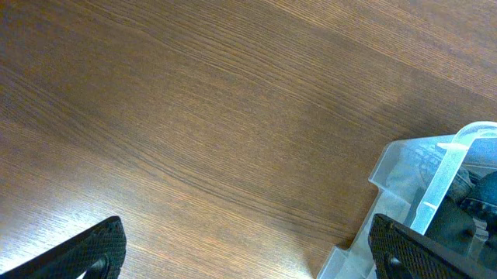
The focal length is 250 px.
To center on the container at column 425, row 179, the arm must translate right.
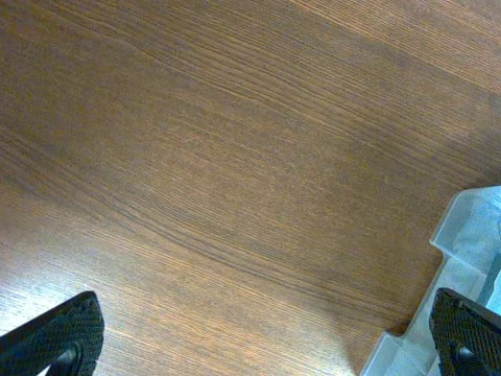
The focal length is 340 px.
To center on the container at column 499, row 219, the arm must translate right.
